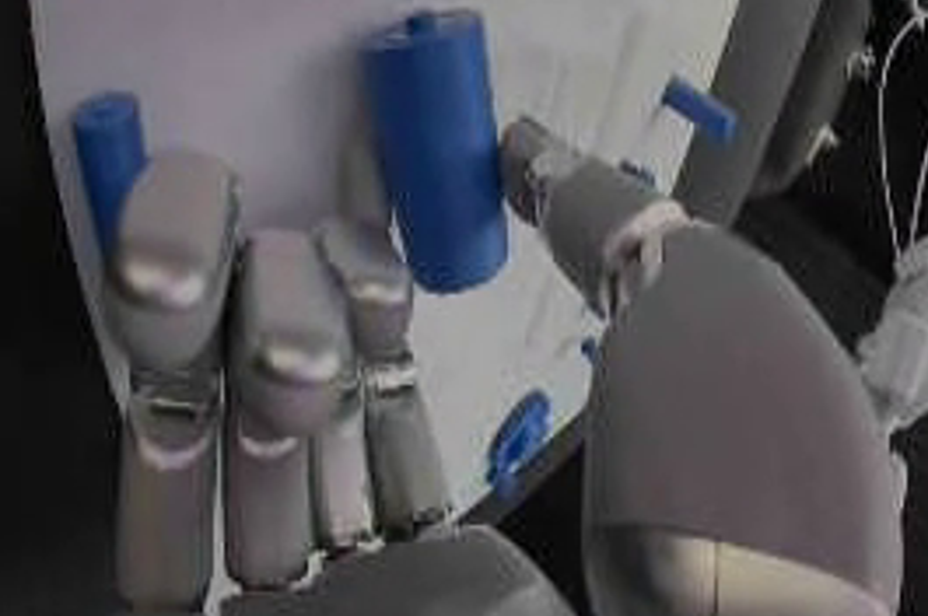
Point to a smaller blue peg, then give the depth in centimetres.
[106, 159], 7.7 cm
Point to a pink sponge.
not visible
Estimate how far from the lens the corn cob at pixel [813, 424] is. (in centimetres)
not found
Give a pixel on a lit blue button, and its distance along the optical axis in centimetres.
no lit blue button in view
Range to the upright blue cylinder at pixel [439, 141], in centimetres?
11.7 cm
